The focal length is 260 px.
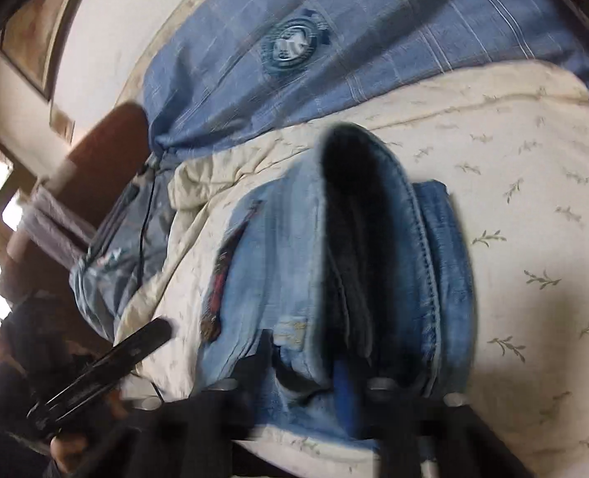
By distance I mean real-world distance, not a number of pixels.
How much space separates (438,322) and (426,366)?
28mm

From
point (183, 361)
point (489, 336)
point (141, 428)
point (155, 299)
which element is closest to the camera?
point (141, 428)

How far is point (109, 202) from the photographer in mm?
792

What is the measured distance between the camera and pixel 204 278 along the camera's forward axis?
35.8cm

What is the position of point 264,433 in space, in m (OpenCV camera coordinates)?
(-0.027, 0.170, 0.175)

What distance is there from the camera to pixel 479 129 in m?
0.198

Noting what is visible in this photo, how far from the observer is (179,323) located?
343 millimetres

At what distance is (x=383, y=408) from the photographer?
6.3cm

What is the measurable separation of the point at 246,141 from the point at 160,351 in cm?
46.1

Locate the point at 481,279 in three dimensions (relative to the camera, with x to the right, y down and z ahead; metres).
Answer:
(0.125, 0.024, 0.136)

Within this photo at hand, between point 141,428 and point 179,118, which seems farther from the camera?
point 179,118

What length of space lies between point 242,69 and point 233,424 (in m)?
0.587

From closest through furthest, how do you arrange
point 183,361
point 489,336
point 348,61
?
point 489,336 → point 183,361 → point 348,61

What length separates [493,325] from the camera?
0.378 ft

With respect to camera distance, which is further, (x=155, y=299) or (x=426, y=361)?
(x=155, y=299)

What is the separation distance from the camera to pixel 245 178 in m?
0.506

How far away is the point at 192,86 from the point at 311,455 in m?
0.736

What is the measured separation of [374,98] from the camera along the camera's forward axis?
0.363 m

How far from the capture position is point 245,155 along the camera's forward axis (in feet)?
1.714

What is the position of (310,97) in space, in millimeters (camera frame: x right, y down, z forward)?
(28, -261, 416)

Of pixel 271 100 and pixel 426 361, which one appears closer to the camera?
pixel 426 361

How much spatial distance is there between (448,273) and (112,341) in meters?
0.639

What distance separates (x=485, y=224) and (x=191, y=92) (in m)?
0.679
